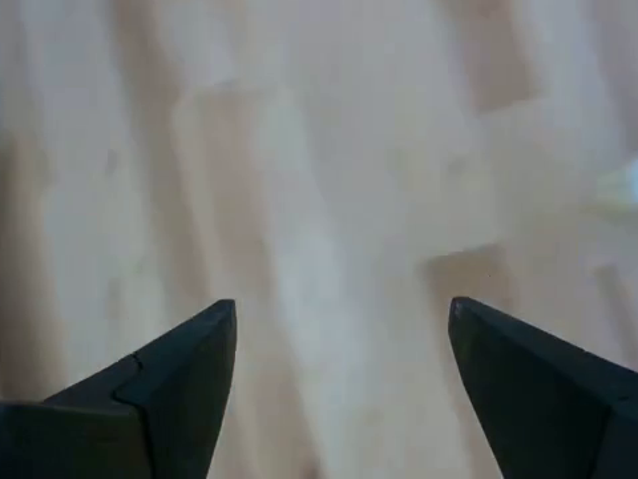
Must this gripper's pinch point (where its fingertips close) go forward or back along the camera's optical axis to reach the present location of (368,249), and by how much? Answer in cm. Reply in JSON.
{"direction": "forward", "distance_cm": 15.4}

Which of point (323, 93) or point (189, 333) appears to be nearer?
point (189, 333)

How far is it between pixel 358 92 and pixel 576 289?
168 mm

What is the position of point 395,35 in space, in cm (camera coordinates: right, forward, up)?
(4.6, 26.4, 12.4)

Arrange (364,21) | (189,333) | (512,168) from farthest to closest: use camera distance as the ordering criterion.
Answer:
1. (364,21)
2. (512,168)
3. (189,333)

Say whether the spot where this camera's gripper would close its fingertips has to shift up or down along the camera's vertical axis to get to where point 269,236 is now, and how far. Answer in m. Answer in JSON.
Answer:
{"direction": "up", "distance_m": 0.022}

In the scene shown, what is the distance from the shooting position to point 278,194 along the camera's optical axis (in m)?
0.277

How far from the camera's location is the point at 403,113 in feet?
0.858

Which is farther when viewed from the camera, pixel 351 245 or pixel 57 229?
pixel 57 229

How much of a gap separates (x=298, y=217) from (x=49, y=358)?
21.7cm

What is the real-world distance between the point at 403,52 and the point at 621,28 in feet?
0.378

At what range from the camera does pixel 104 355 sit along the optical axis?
0.300 meters

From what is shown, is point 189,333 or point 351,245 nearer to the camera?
point 189,333

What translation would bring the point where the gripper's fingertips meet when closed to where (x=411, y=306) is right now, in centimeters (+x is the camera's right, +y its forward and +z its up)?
(4.8, 14.7, -2.0)

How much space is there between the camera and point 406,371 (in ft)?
0.842

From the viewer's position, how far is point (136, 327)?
29.6 centimetres

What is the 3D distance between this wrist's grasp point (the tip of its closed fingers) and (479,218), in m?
0.168

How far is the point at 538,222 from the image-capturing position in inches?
9.60

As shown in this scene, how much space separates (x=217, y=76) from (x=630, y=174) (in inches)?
9.96

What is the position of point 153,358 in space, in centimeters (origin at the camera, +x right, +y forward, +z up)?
(-2.8, 7.1, -2.0)

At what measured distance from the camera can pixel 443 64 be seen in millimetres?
257

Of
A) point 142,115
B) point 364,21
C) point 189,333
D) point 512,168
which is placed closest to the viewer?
point 189,333

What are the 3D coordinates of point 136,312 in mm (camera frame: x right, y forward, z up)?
(-128, 296, -51)

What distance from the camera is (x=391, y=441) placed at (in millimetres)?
257

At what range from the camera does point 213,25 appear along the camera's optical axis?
0.951 feet

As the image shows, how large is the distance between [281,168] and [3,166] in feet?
0.745

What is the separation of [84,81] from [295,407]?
0.277 meters
